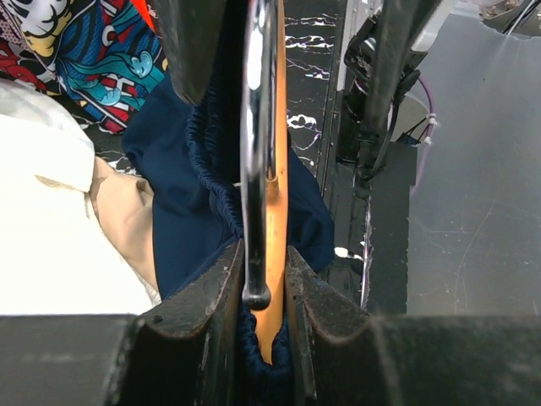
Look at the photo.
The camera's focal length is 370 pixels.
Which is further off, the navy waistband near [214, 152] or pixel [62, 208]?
Pixel [62, 208].
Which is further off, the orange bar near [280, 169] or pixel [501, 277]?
Pixel [501, 277].
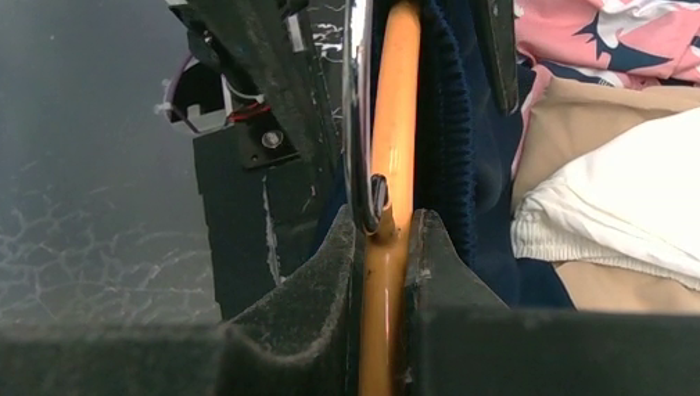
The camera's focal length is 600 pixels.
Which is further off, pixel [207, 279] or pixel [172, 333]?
Pixel [207, 279].
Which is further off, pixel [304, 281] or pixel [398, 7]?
Pixel [398, 7].
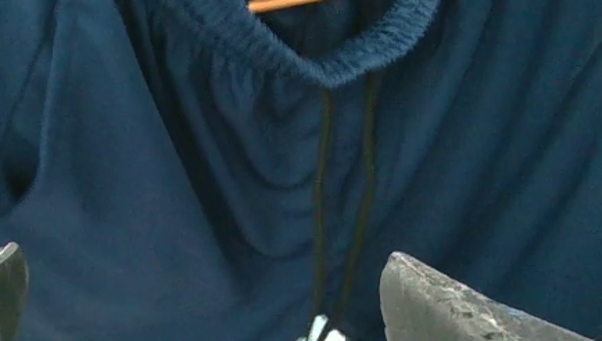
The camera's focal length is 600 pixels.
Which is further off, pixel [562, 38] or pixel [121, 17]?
Pixel [562, 38].
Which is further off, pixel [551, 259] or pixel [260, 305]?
Pixel [551, 259].
